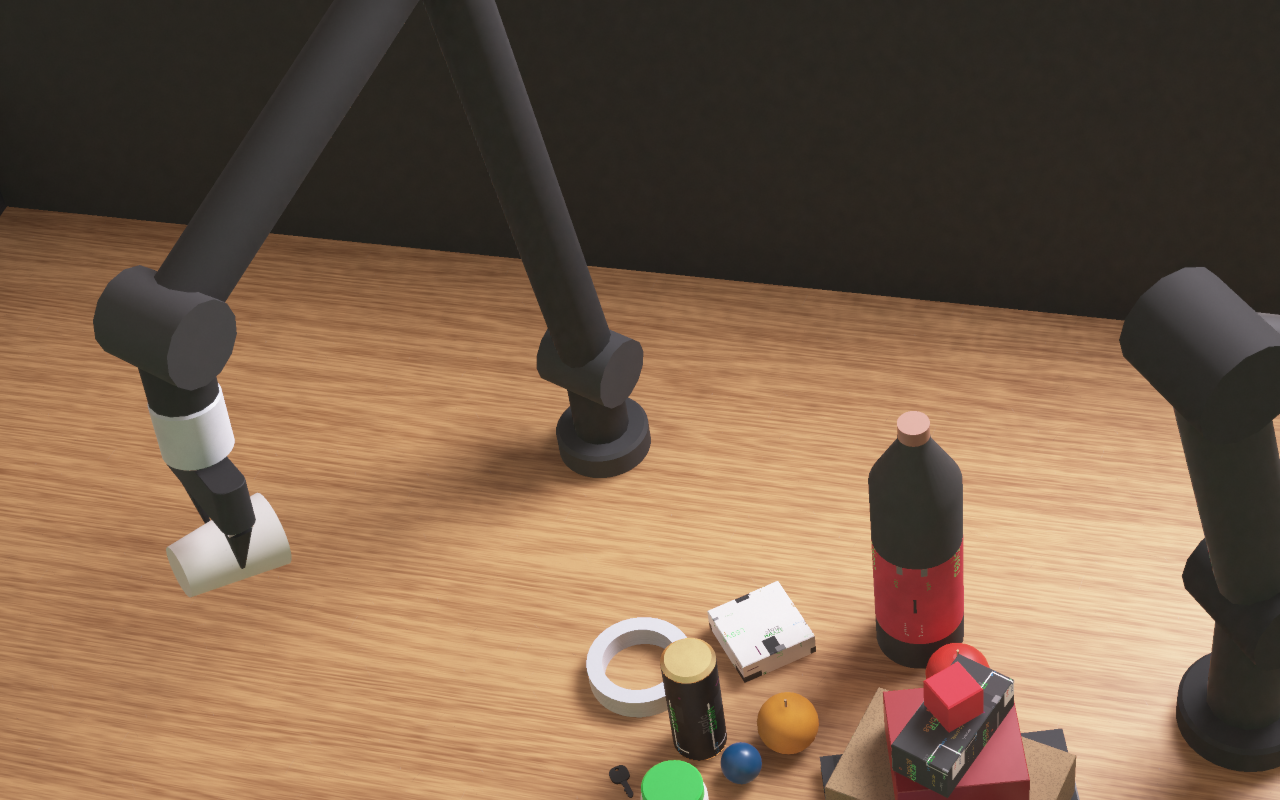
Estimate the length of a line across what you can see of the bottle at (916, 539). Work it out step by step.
Real span ≈ 8.5 cm
Endpoints: (871, 540), (962, 539)
Apparent span = √((962 - 871)² + (540 - 539)²) = 91 px
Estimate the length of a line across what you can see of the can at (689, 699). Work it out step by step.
Real span ≈ 5.1 cm
Endpoints: (667, 703), (720, 694)
Apparent span = √((720 - 667)² + (703 - 694)²) = 54 px
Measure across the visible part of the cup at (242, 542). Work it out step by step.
Real span ≈ 10.0 cm
Endpoints: (175, 576), (280, 524)
Apparent span = √((280 - 175)² + (576 - 524)²) = 117 px
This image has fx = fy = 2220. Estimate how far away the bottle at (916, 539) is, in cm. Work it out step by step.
Depth = focal length · real span / apparent span = 2220 · 8.5 / 91 = 207.4 cm
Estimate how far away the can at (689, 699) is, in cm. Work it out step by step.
Depth = focal length · real span / apparent span = 2220 · 5.1 / 54 = 209.7 cm
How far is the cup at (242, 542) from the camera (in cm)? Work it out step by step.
Depth = focal length · real span / apparent span = 2220 · 10.0 / 117 = 189.7 cm
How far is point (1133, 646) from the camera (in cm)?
219.8
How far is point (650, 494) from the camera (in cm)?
240.9
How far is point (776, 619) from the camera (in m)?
2.236
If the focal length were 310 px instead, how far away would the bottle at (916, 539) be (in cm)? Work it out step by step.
Depth = focal length · real span / apparent span = 310 · 8.5 / 91 = 29.0 cm
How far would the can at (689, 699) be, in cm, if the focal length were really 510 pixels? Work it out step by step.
Depth = focal length · real span / apparent span = 510 · 5.1 / 54 = 48.2 cm
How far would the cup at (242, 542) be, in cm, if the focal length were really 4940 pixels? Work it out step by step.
Depth = focal length · real span / apparent span = 4940 · 10.0 / 117 = 422.2 cm
